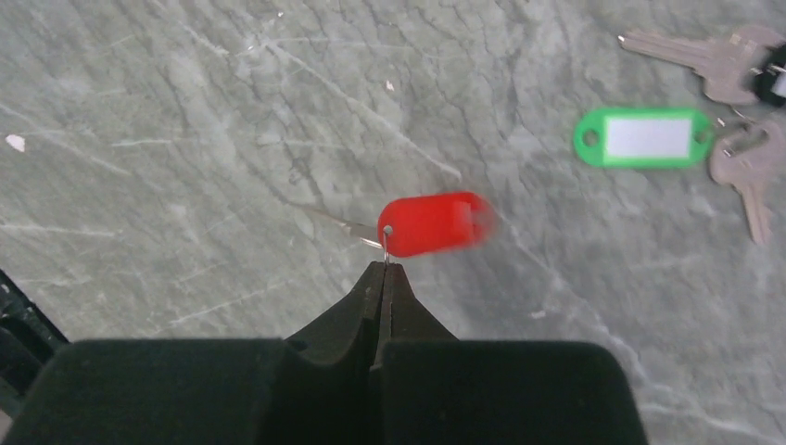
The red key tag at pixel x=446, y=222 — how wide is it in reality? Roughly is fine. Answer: 2 centimeters
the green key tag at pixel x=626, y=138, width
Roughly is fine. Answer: 2 centimeters
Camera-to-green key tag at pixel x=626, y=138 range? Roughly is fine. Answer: 15 centimeters
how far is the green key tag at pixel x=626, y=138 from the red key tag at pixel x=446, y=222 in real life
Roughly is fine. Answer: 7 centimeters
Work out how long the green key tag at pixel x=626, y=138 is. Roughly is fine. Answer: 5 centimeters
